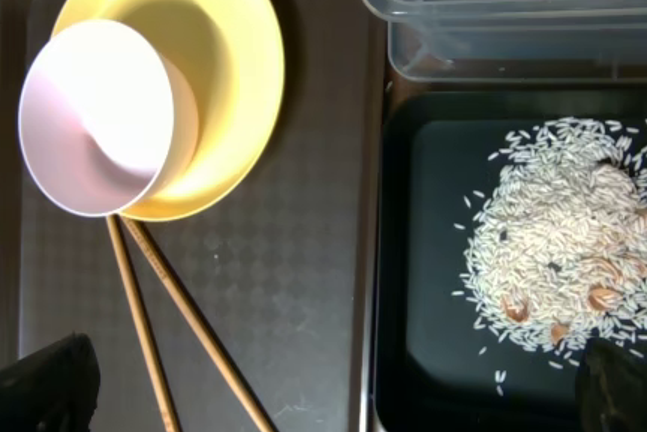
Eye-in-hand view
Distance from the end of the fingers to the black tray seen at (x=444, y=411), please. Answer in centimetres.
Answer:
21.7 centimetres
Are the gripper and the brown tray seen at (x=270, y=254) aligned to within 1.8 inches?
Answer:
no
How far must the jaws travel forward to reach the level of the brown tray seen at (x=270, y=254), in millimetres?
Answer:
200 millimetres
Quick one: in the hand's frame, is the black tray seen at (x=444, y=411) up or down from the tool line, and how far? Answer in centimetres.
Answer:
down 15.8 centimetres
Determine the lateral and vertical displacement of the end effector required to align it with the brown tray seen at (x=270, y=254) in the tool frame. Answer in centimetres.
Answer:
left 4.1 centimetres, then down 9.2 centimetres
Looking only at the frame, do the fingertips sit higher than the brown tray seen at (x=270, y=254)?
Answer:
no
